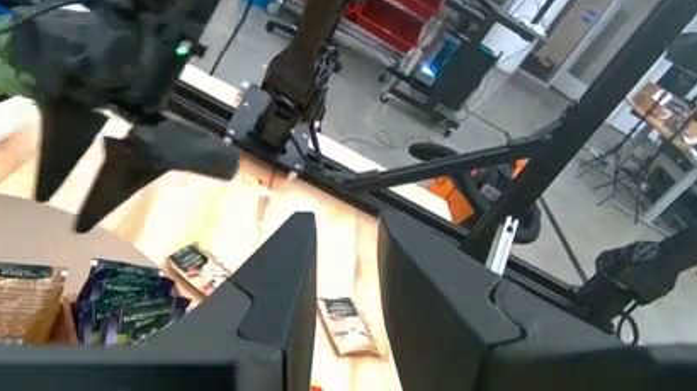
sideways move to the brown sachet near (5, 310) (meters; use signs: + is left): 0.211
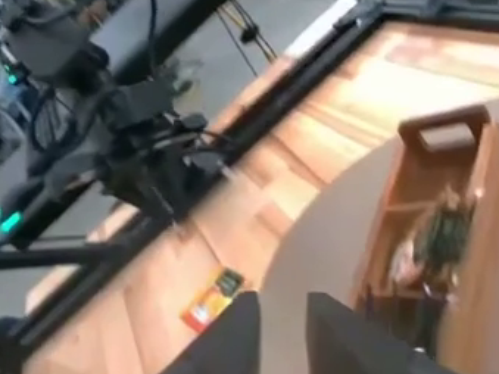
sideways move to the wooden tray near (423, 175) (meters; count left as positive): -0.147
